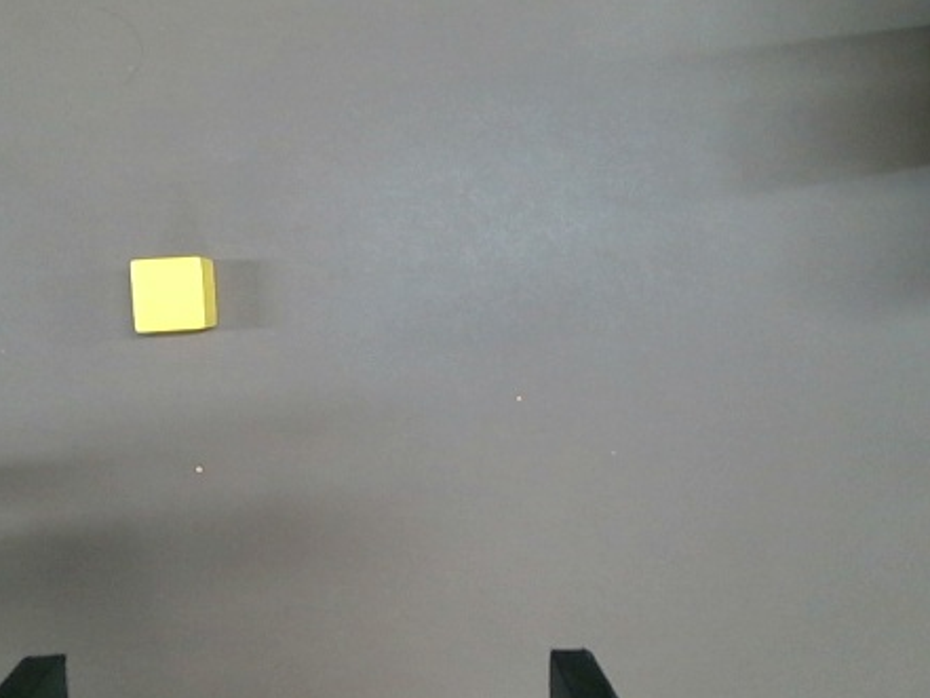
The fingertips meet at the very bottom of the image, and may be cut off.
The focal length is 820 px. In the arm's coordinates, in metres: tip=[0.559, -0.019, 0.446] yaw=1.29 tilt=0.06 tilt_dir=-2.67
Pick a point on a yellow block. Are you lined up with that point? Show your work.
Yellow block: at (171, 294)
Spot straight below the gripper: (369, 407)
Offset right in the image ≈ -0.133 m
Offset up in the image ≈ 0.085 m
Image right, in the arm's axes = (cos(yaw), sin(yaw)) = (cos(1.29), sin(1.29)) = (0.277, 0.961)
Image up, in the arm's axes = (-sin(yaw), cos(yaw)) = (-0.961, 0.277)
Move = offset right · image right + offset up · image up = -0.133 · (0.277, 0.961) + 0.085 · (-0.961, 0.277) = (-0.119, -0.104) m
Goal = tip + move = (0.559, -0.019) + (-0.119, -0.104) = (0.440, -0.123) m
Distance to move = √((-0.119)² + (-0.104)²) = 0.158 m
Lined up (within 0.02 m)? 0.158 ≥ 0.02, so no
